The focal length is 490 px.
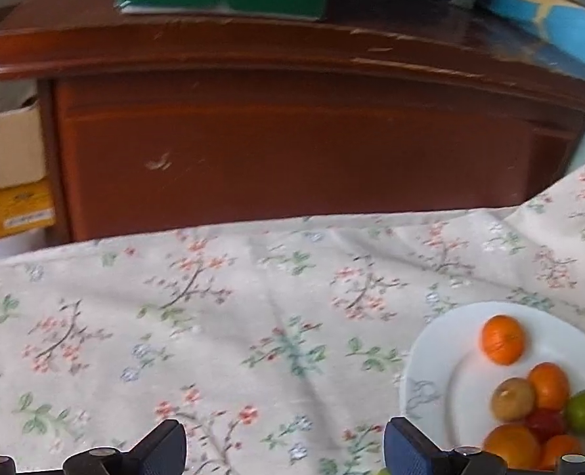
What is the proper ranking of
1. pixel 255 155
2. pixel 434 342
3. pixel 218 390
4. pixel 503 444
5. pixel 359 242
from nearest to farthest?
1. pixel 503 444
2. pixel 218 390
3. pixel 434 342
4. pixel 255 155
5. pixel 359 242

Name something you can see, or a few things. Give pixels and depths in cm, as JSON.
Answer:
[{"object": "brown wooden cabinet", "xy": [300, 146], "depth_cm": 33.3}]

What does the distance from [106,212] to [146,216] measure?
0.094 ft

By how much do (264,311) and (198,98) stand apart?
140 millimetres

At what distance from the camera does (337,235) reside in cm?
36.8

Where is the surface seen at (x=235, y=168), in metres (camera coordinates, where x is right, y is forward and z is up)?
(-0.038, 0.328, 0.047)

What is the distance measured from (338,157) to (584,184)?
0.226m

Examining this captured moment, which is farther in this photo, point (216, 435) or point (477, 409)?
point (477, 409)

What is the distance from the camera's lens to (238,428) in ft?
0.801

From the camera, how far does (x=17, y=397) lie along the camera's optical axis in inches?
9.21

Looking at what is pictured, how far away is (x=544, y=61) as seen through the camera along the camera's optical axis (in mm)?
345

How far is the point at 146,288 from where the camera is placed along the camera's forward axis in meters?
0.312

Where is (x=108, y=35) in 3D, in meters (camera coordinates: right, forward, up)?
(-0.095, 0.230, 0.109)

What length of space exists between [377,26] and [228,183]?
0.476 ft

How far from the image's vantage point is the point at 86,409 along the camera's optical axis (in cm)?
23.8

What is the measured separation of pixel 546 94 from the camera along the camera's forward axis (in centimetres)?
34.1

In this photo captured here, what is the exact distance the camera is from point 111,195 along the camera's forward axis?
1.012ft

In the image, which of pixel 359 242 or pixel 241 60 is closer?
pixel 241 60
